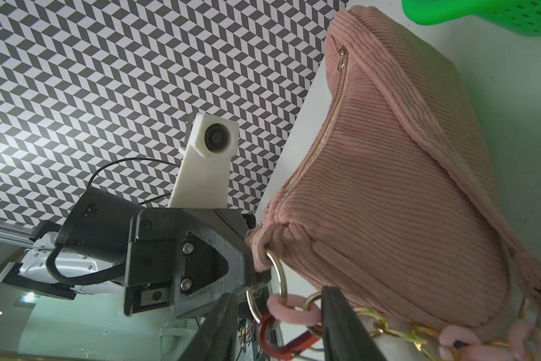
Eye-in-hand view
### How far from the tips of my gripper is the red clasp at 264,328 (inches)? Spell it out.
One inch

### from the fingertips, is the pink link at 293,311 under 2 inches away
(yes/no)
Yes

